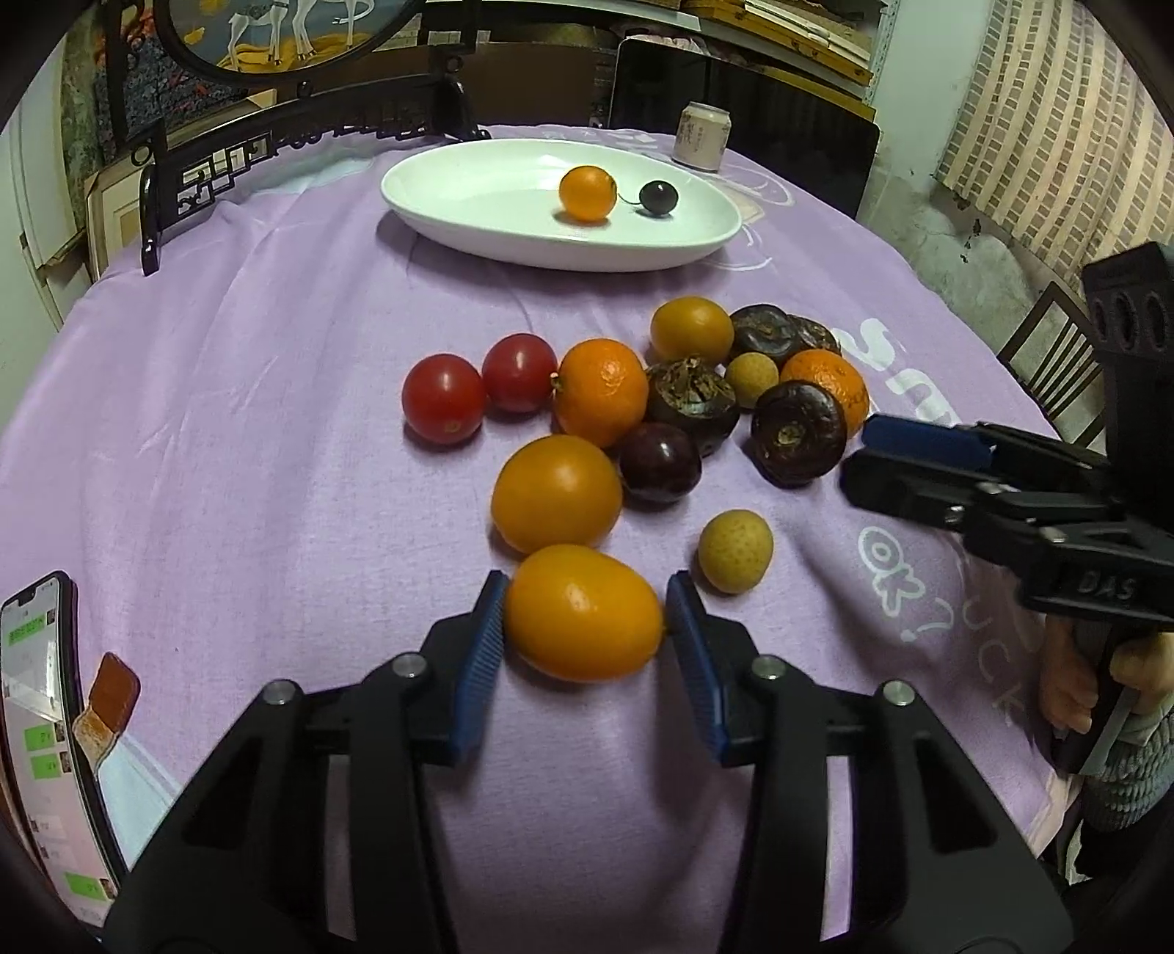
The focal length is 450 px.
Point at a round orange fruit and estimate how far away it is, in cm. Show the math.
Pixel: (557, 494)
Edge pixels: (490, 502), (621, 483)
Apparent size = √((621 − 490)² + (502 − 483)²) = 132 px
True size ≈ 3.7 cm
Distance = focal length × true size ÷ apparent size = 450 × 3.7 ÷ 132 = 12.6 cm
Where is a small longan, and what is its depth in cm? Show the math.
Pixel: (736, 551)
Edge pixels: (720, 593), (748, 510)
Apparent size = √((748 − 720)² + (593 − 510)²) = 88 px
True size ≈ 2.7 cm
Distance = focal length × true size ÷ apparent size = 450 × 2.7 ÷ 88 = 13.8 cm
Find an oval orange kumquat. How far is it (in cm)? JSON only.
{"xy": [582, 613], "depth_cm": 9.6}
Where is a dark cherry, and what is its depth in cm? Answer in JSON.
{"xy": [656, 199], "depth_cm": 28.8}
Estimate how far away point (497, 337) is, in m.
0.197
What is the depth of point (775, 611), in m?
0.134
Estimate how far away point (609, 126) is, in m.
0.946
